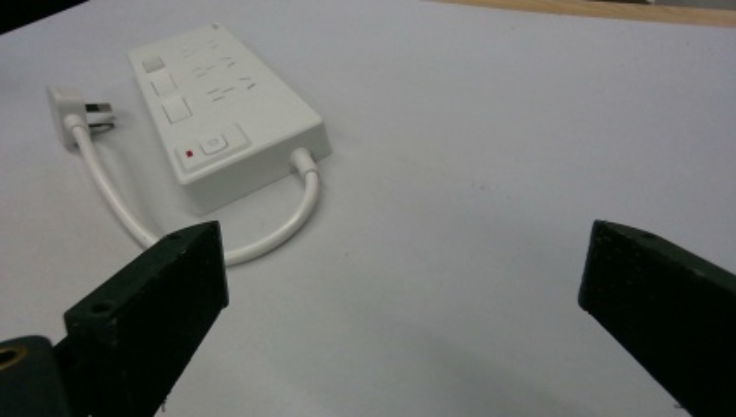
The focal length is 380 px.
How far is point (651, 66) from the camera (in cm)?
26.2
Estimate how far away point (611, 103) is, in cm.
23.8
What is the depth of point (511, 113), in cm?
24.3
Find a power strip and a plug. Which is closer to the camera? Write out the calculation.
Power strip: at (233, 120), depth ~ 22.8 cm
Plug: at (70, 108), depth ~ 25.4 cm
Compare the depths: 22.8 < 25.4
Closer: power strip
